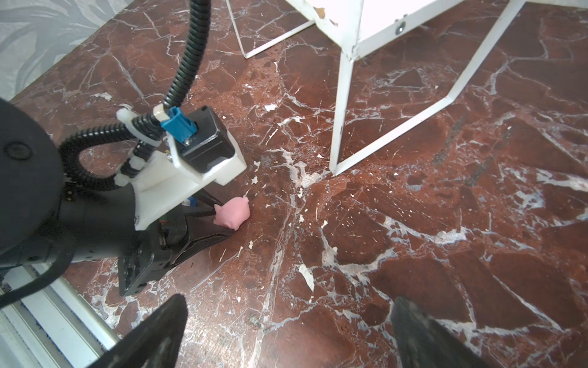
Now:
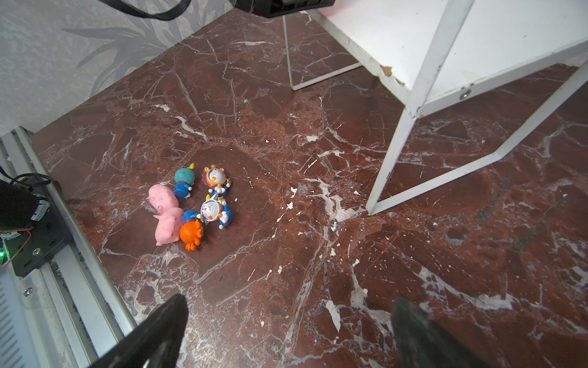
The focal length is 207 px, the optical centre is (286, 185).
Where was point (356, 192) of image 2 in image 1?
[319, 156]
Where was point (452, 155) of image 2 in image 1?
[409, 105]
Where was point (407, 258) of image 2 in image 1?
[372, 211]
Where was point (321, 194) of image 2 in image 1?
[284, 163]
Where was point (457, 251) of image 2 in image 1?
[416, 196]
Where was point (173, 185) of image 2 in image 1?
hidden
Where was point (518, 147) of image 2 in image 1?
[468, 88]
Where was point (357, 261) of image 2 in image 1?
[326, 222]
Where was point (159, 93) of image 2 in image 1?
[96, 81]
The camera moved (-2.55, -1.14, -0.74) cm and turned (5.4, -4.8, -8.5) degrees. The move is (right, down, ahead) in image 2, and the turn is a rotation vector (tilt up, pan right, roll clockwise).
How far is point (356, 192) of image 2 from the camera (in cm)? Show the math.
Same point in image 1: (319, 156)
Lens distortion: small
Without the rotation = (319, 156) rotated by (-5.4, 4.8, 8.5) degrees = (339, 182)
Disparity in x = 339 - 356 = -17 px
Pixels from centre = 339 - 286 = 53 px
Depth = (focal length * move right - pixels from centre * move ahead) / disparity = (207 * (-2.55) - 53 * (-0.74)) / (-17) = (-527.85 - (-39.22)) / (-17) = -488.63 / (-17) = 28.7 cm
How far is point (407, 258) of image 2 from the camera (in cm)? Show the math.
Same point in image 1: (372, 211)
Lens distortion: small
Without the rotation = (372, 211) rotated by (-5.4, 4.8, 8.5) degrees = (388, 247)
Disparity in x = 388 - 407 = -19 px
Pixels from centre = 388 - 286 = 102 px
Depth = (focal length * move right - pixels from centre * move ahead) / disparity = (207 * (-2.55) - 102 * (-0.74)) / (-19) = (-527.85 - (-75.48)) / (-19) = -452.37 / (-19) = 23.8 cm
